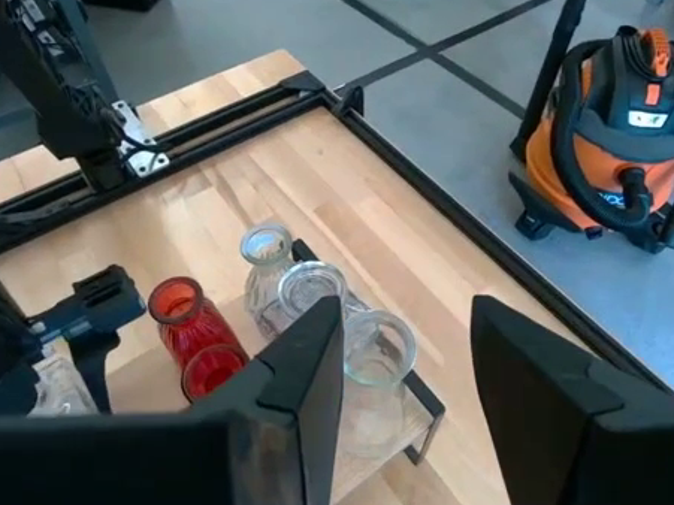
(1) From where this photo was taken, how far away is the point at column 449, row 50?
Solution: 97.1 inches
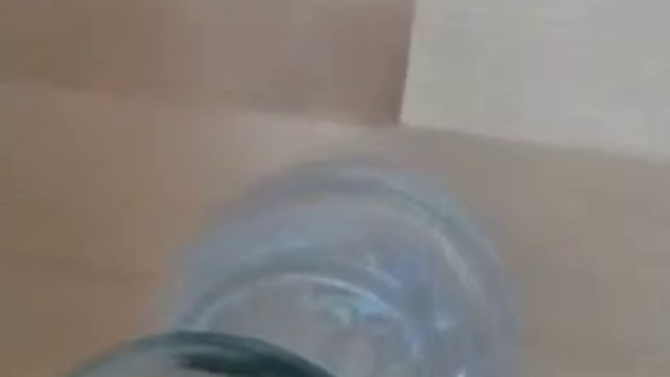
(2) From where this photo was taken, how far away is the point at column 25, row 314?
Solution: 9.0 inches
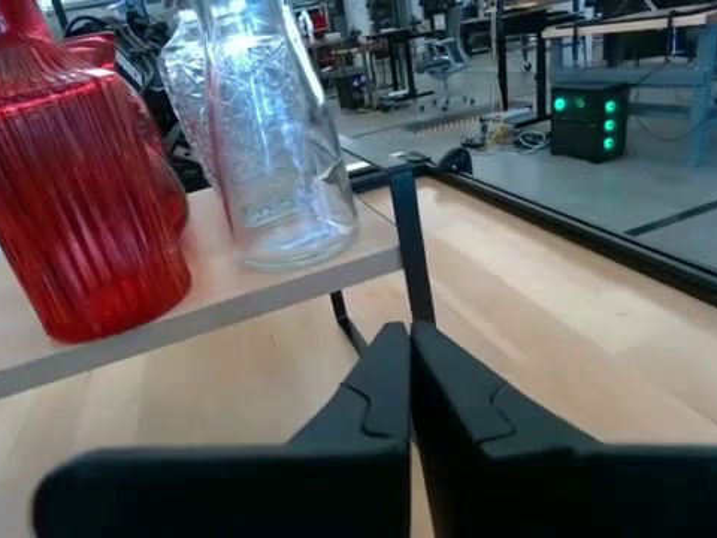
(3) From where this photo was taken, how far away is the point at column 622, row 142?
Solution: 132.8 inches
